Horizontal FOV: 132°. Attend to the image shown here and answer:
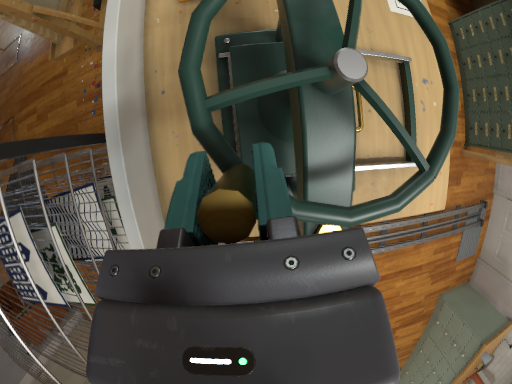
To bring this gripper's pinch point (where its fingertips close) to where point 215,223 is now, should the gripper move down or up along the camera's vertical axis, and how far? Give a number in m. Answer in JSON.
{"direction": "down", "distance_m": 0.024}

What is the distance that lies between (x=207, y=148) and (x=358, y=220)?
0.420ft

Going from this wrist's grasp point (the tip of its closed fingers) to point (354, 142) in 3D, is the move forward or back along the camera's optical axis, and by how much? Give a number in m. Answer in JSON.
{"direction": "forward", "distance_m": 0.082}

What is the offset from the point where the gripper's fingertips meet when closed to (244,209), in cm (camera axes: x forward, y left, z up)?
(-4.5, -0.8, -1.8)

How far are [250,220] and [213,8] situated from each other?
158mm

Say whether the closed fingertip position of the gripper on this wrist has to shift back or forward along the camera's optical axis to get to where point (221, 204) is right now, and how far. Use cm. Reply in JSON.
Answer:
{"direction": "back", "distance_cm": 4.5}

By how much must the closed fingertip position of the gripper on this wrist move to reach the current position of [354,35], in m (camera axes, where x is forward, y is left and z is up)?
(0.002, -0.090, 0.112)

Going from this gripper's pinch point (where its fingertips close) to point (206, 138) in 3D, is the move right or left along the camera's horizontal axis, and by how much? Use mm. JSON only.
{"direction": "left", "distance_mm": 22}

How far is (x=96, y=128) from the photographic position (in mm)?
1304

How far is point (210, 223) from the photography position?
0.286 ft

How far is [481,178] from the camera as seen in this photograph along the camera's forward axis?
136.4cm

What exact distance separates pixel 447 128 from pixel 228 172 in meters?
0.199

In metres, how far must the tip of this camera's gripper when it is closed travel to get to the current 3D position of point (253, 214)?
0.050

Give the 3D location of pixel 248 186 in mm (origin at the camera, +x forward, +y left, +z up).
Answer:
(104, 4, 3)

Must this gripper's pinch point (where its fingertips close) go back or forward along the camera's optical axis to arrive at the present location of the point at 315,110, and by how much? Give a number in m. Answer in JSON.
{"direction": "forward", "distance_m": 0.072}

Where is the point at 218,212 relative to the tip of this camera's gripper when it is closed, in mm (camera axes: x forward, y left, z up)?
(-44, 2, -20)

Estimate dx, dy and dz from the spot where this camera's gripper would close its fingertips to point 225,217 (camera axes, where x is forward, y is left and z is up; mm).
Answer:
(-44, -1, -22)

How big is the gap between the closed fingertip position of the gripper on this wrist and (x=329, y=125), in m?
0.126

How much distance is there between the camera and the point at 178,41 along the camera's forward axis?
0.434 metres

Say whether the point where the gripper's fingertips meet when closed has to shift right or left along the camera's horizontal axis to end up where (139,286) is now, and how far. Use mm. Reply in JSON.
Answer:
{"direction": "left", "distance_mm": 25}
